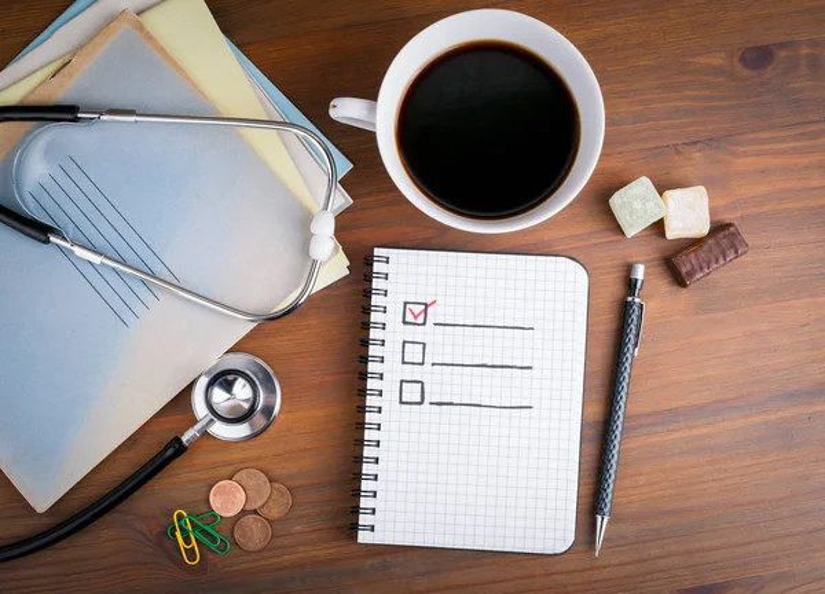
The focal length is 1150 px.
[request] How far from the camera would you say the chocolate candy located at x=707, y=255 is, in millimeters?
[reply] About 557 millimeters
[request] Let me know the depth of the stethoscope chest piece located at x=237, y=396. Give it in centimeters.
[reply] About 56.2 centimeters
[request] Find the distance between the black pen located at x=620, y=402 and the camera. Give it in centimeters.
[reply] About 56.0 centimeters
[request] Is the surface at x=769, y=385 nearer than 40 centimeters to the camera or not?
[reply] No
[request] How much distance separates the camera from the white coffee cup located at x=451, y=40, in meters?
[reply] About 0.519 meters
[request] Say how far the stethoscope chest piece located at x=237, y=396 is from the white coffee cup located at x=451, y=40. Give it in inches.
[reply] About 7.9 inches
